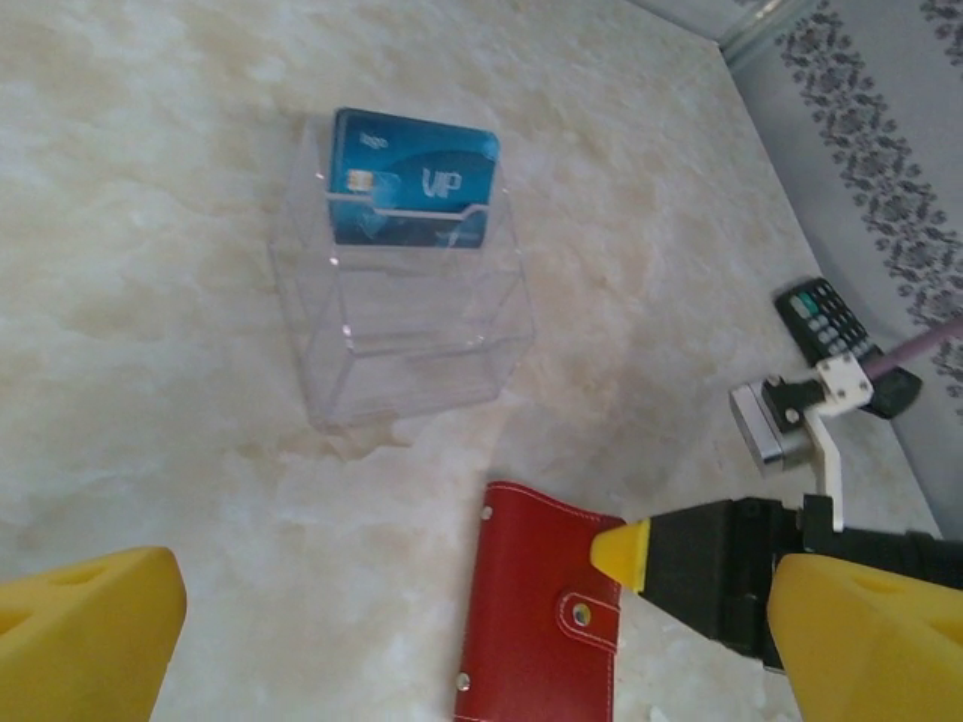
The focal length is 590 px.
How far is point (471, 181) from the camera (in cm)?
29.2
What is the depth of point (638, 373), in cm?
40.3
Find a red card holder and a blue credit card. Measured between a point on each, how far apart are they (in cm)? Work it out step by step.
Red card holder: at (543, 612), depth ≈ 26.7 cm
Blue credit card: at (410, 181), depth ≈ 27.1 cm
Difference in the image plane ≈ 20.6 cm
Depth difference = 27.1 - 26.7 = 0.4 cm
Distance = sqrt(difference in the image plane^2 + depth difference^2) = sqrt(20.6^2 + 0.4^2) = 20.6 cm
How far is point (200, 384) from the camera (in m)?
0.24
